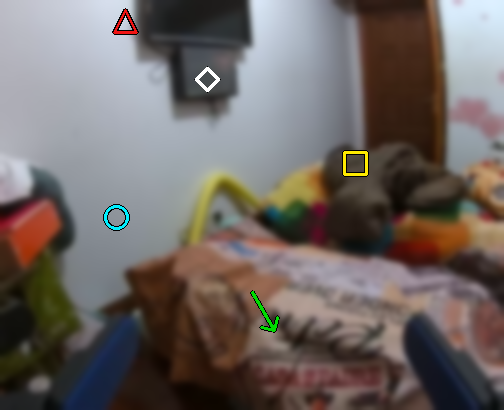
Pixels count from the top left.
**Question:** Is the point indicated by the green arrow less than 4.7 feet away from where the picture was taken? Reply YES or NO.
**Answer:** YES.

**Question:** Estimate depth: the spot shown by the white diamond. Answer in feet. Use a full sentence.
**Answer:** The range from the camera to the spot shown by the white diamond is 5.1 feet.

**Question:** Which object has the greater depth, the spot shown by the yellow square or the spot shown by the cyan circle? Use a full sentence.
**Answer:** Between the spot shown by the yellow square and the spot shown by the cyan circle, the more distant from the lens is the spot shown by the cyan circle.

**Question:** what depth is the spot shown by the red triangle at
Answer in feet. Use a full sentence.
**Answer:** From the lens, the spot shown by the red triangle is about 4.1 feet away.

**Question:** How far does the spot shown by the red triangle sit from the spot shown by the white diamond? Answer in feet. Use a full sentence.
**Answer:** The direct distance between the spot shown by the white diamond and the spot shown by the red triangle works out to 1.8 feet.

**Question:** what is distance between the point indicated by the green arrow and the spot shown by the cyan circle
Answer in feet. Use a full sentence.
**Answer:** The estimated distance from the spot shown by the cyan circle to the point indicated by the green arrow is 3.5 feet.

